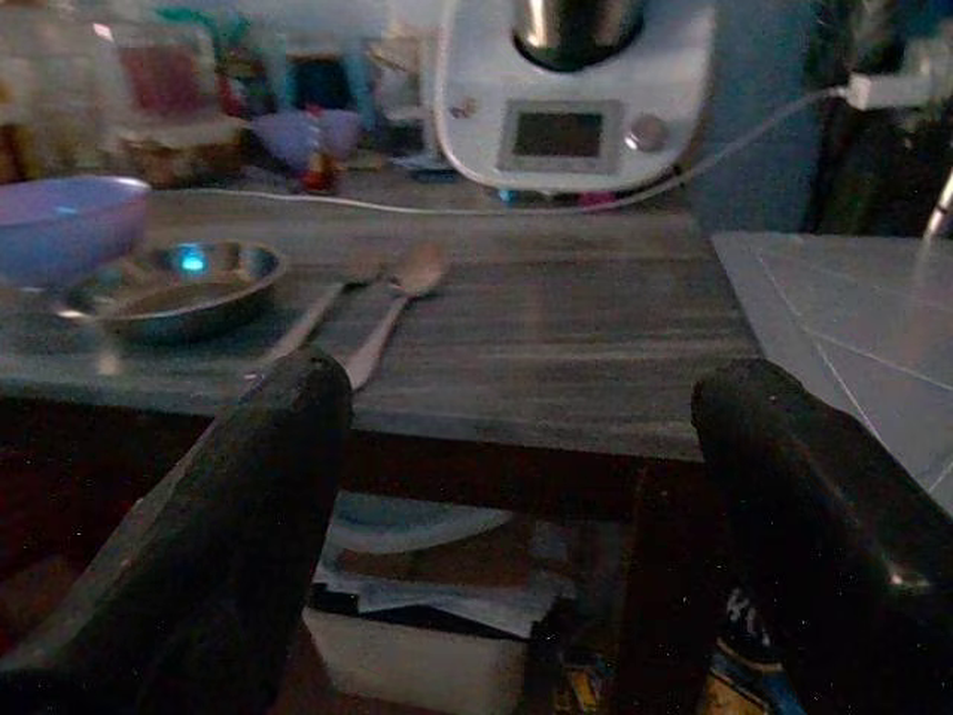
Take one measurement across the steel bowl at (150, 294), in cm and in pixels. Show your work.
True size ~ 13.7 cm
Endpoints: (58, 302), (273, 285)
Size in the image = sqrt((273 - 58)**2 + (302 - 285)**2) = 216 px
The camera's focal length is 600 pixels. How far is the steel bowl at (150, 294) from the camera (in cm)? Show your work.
Distance from the camera = focal length * true size / size in the image = 600 * 13.7 / 216 = 38.1 cm
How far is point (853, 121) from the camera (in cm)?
60.1
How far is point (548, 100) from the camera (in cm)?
60.2
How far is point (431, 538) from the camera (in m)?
0.747
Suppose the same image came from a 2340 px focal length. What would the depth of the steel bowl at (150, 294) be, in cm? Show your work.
Distance from the camera = focal length * true size / size in the image = 2340 * 13.7 / 216 = 148.4 cm
